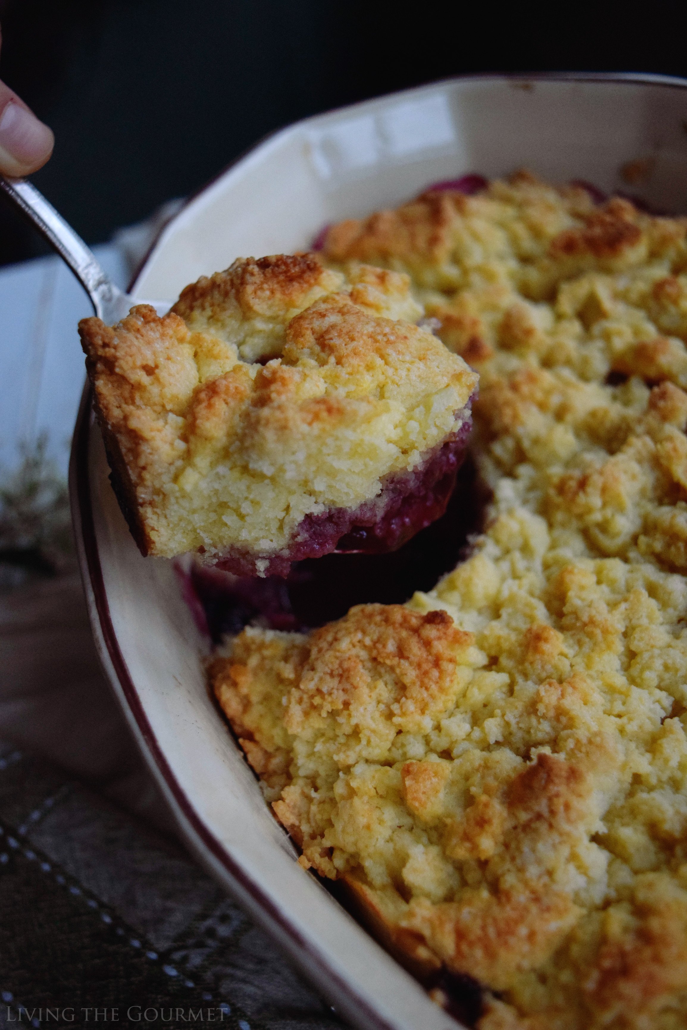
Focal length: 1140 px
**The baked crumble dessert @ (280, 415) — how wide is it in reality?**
7.5 centimetres wide.

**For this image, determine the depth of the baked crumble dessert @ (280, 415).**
Looks like 22.0 centimetres.

